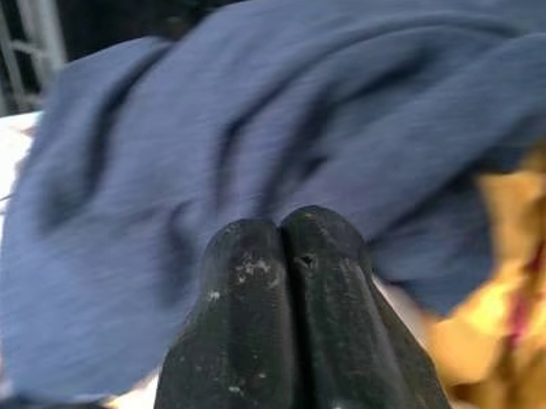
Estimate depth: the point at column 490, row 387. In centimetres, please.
20.3 centimetres
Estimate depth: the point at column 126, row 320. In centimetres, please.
15.3 centimetres
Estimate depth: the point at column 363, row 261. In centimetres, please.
8.2 centimetres
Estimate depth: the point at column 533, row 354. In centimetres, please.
21.0 centimetres
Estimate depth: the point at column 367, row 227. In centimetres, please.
15.1 centimetres
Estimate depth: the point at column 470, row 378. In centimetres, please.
19.8 centimetres
